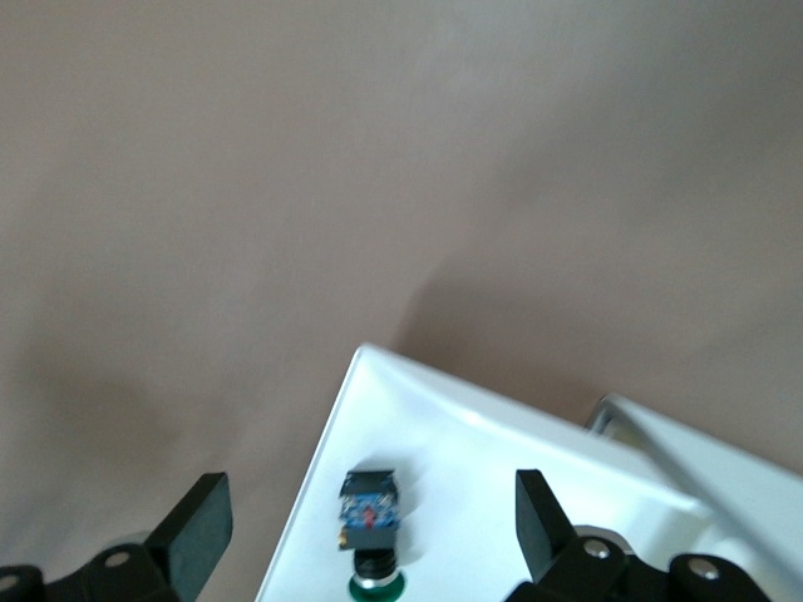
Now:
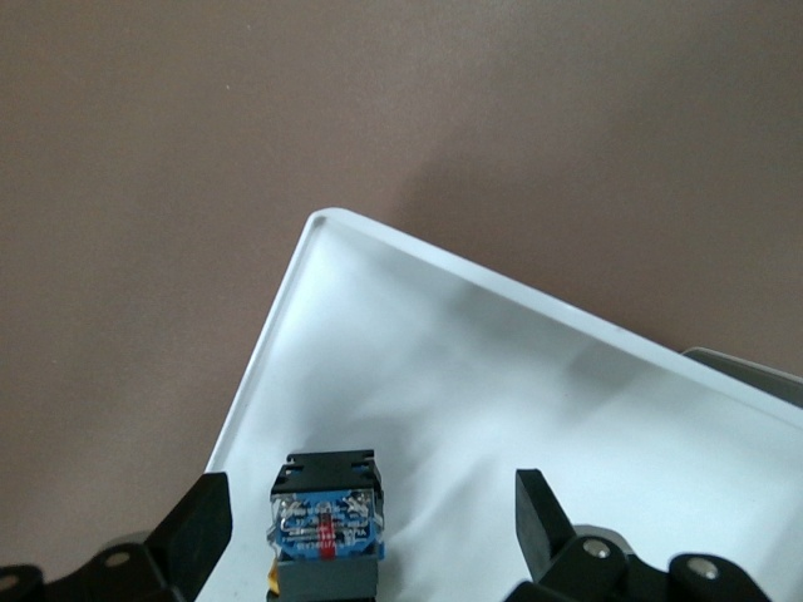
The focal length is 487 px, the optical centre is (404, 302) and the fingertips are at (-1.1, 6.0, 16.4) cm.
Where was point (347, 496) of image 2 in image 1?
[379, 496]
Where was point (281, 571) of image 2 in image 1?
[345, 534]
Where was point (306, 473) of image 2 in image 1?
[358, 484]
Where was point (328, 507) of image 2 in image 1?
[369, 501]
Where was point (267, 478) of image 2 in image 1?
[336, 483]
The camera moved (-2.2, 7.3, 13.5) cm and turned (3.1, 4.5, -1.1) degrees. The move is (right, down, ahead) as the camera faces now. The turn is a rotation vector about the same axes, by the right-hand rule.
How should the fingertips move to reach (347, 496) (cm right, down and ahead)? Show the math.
Match in image 1: (379, 496)
Lens distortion: small
Without the rotation = (379, 496) rotated by (-3.1, -4.5, 1.1) degrees = (335, 528)
Disparity in y = 528 - 496 = 32 px
Pixels from centre = 528 - 302 = 226 px
Depth = (focal length × move down - pixels from centre × move ahead) / disparity = (487 × 7.3 - 226 × 13.5) / 32 = (3555.1 - 3051) / 32 = 504.1 / 32 = 15.8 cm
Right of the camera = (x - centre x) × depth / focal length = (347 - 404) × 15.8 / 487 = -1.8 cm
Down from the camera = (y - centre y) × depth / focal length = (496 - 302) × 15.8 / 487 = 6.3 cm
From the fingertips = (right, down, depth) - fingertips = (-1.8, 6.3, 15.8) - (-1.1, 6.0, 16.4) = (-0.7, 0.3, -0.6) cm
Between the fingers? yes
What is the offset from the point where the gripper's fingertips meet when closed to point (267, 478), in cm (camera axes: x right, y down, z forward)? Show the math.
Match in image 1: (336, 483)
Lens distortion: small
Without the rotation = (336, 483) rotated by (-3.1, -4.5, 1.1) degrees = (291, 515)
Disparity in y = 515 - 478 = 37 px
Pixels from centre = 515 - 302 = 213 px
Depth = (focal length × move down - pixels from centre × move ahead) / disparity = (487 × 7.3 - 213 × 13.5) / 37 = (3555.1 - 2875.5) / 37 = 679.6 / 37 = 18.4 cm
Right of the camera = (x - centre x) × depth / focal length = (267 - 404) × 18.4 / 487 = -5.2 cm
Down from the camera = (y - centre y) × depth / focal length = (478 - 302) × 18.4 / 487 = 6.6 cm
From the fingertips = (right, down, depth) - fingertips = (-5.2, 6.6, 18.4) - (-1.1, 6.0, 16.4) = (-4.1, 0.6, 2.0) cm
Between the fingers? no
